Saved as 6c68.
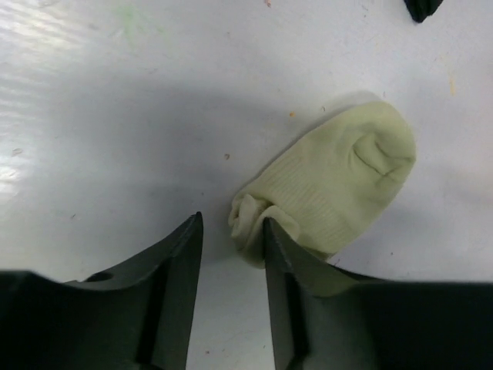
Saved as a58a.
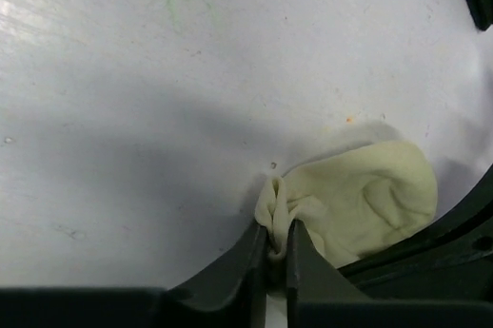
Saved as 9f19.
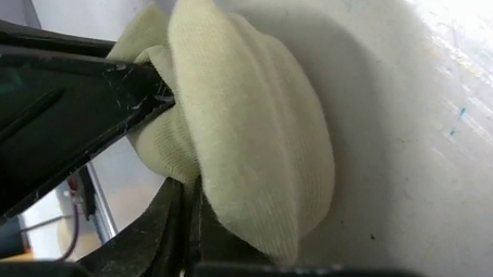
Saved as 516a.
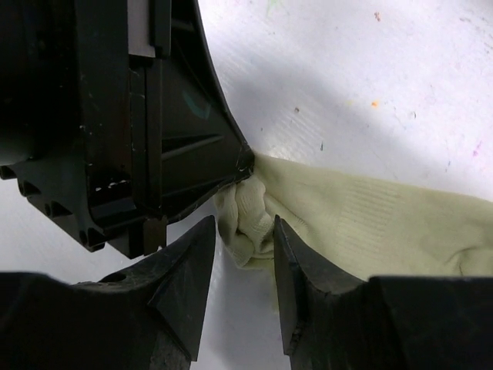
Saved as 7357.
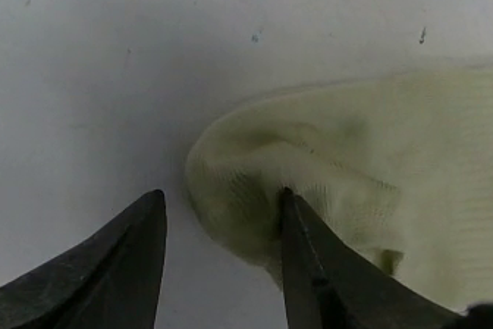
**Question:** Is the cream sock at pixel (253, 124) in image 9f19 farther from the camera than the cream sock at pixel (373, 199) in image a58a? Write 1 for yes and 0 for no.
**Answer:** 0

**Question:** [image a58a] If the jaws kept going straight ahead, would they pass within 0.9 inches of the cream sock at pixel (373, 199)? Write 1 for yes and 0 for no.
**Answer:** 0

